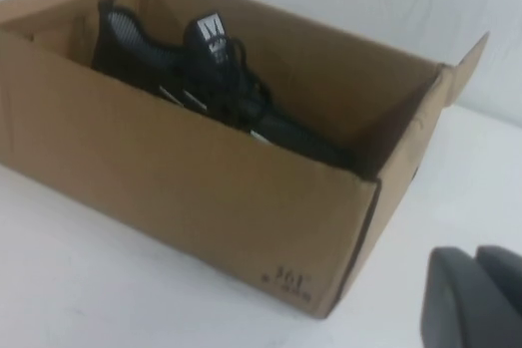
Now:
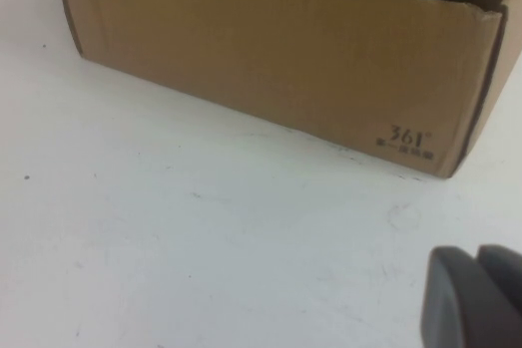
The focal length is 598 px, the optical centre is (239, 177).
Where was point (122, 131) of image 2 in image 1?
[13, 236]
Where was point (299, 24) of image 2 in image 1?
[203, 163]
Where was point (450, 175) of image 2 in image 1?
[325, 317]
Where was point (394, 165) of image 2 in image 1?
[276, 301]
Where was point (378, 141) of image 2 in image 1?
[264, 276]
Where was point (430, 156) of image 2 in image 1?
[308, 297]
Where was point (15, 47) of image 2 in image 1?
out of view
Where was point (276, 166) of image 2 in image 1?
[166, 290]
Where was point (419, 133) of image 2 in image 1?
[300, 275]
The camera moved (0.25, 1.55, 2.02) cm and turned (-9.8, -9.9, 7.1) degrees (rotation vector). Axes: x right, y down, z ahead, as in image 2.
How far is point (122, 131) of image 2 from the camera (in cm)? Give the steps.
Match in image 1: (13, 236)
Lens distortion: small
With the camera's turn undone = (13, 236) rotated by (9.8, 9.9, -7.1) degrees = (128, 153)
Disparity in y = 153 − 131 = 22 px
Pixels from centre = 153 − 177 = -24 px
Depth = (focal length × move down − pixels from centre × move ahead) ÷ disparity = (598 × 1.55 − (-24) × 2.02) ÷ 22 = (926.9 − (-48.48)) ÷ 22 = 975.38 ÷ 22 = 44.3 cm
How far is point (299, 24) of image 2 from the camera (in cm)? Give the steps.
Match in image 1: (203, 163)
Lens distortion: small
With the camera's turn undone = (203, 163) rotated by (9.8, 9.9, -7.1) degrees = (299, 57)
Disparity in y = 57 − 24 = 33 px
Pixels from centre = 57 − 177 = -120 px
Depth = (focal length × move down − pixels from centre × move ahead) ÷ disparity = (598 × 1.55 − (-120) × 2.02) ÷ 33 = (926.9 − (-242.4)) ÷ 33 = 1169.3 ÷ 33 = 35.4 cm
